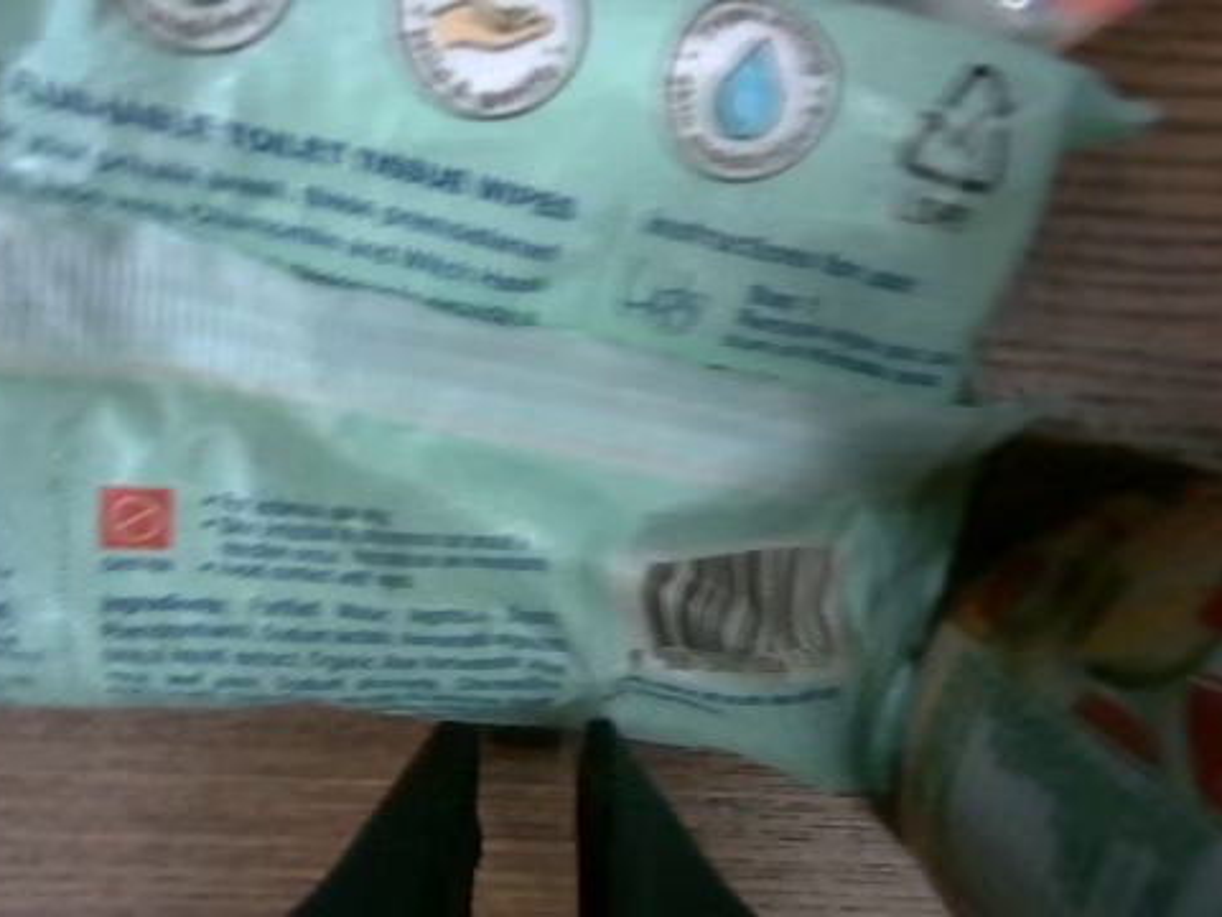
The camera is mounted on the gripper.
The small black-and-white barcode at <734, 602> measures 11 millimetres across.
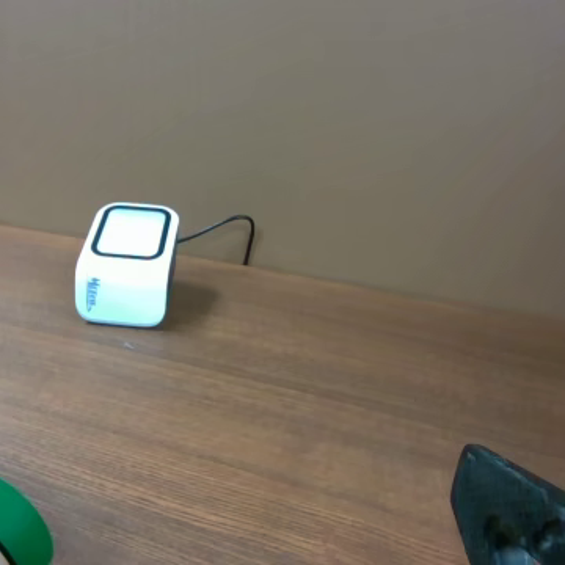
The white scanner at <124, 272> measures 92 millimetres across.
